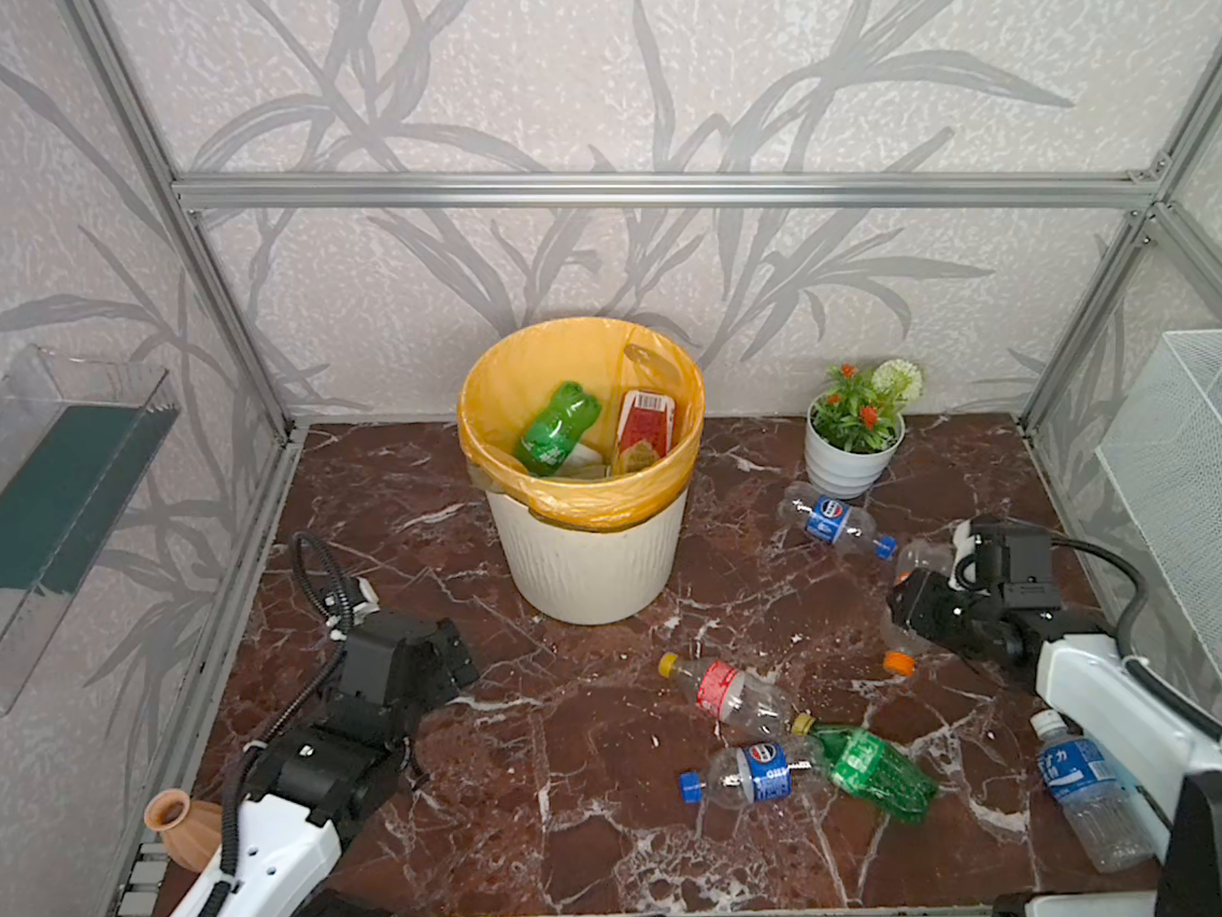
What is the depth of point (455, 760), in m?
0.89
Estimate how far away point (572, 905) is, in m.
0.80
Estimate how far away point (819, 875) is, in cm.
81.8
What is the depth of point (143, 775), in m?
0.93
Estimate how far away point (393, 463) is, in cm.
118.8
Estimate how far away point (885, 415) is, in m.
1.04
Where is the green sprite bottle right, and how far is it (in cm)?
(875, 769), 86.7 cm
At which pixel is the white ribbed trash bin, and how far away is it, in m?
(567, 575), 0.904 m
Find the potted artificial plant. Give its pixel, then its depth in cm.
(855, 428), 103.6 cm
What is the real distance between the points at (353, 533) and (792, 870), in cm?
70.9
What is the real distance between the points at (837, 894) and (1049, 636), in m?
0.37
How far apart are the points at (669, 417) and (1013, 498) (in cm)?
57.1
